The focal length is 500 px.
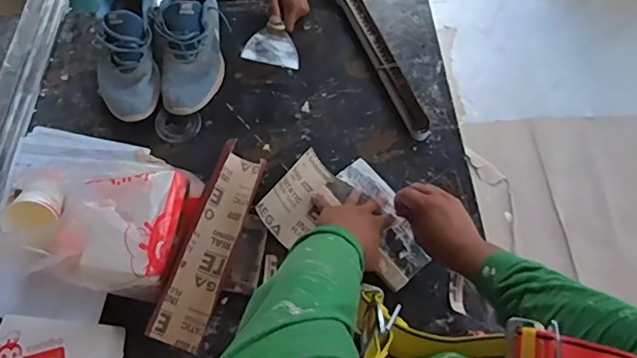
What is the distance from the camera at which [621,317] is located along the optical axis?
519 mm

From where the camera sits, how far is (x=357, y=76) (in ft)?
2.965

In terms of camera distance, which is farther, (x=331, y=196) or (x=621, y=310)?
(x=331, y=196)

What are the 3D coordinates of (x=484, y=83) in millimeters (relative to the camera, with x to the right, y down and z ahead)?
(613, -358, 1896)

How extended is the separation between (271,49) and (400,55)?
0.248 meters

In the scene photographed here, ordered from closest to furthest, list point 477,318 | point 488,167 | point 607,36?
point 477,318
point 488,167
point 607,36

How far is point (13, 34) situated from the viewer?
2.890ft

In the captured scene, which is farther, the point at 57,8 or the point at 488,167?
the point at 488,167

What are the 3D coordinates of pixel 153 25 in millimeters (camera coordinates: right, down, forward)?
(-285, -264, 817)

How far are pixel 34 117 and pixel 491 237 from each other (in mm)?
1328

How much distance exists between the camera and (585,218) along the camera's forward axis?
164.5 cm

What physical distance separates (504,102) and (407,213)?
1.337m

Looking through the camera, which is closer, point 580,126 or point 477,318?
point 477,318

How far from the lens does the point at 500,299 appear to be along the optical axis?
621 mm

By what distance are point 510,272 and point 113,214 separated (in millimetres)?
513

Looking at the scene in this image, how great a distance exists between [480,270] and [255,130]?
418mm

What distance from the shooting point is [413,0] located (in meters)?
0.956

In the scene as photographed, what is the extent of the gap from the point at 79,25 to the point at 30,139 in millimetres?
251

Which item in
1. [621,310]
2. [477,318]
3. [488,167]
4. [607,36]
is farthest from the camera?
[607,36]

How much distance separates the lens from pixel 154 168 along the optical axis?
700 mm

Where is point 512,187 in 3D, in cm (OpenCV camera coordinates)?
(62.1, 2.5, 167.7)

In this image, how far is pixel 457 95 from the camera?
1.799m

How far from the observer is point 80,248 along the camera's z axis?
64.8 centimetres
